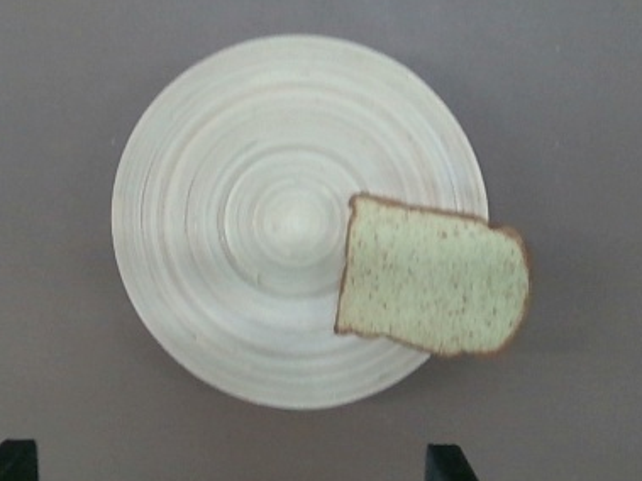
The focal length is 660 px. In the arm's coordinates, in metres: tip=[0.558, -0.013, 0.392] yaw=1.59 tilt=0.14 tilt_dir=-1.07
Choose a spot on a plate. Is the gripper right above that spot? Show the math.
Plate: at (239, 221)
Going straight down, the gripper lands at: (322, 211)
Offset right in the picture: about -0.069 m
Offset up in the picture: about -0.009 m
Picture right, in the arm's axes = (cos(yaw), sin(yaw)) = (cos(1.59), sin(1.59)) = (-0.019, 1.000)
Picture up, in the arm's axes = (-sin(yaw), cos(yaw)) = (-1.000, -0.019)
Move = offset right * picture right + offset up * picture up = -0.069 * (-0.019, 1.000) + (-0.009) * (-1.000, -0.019) = (0.010, -0.069) m
Target = tip + move = (0.558, -0.013) + (0.010, -0.069) = (0.568, -0.082) m
Length of the move = sqrt(0.010^2 + (-0.069)^2) = 0.070 m
Lined up (within 0.02 m)? 0.070 >= 0.02, so no
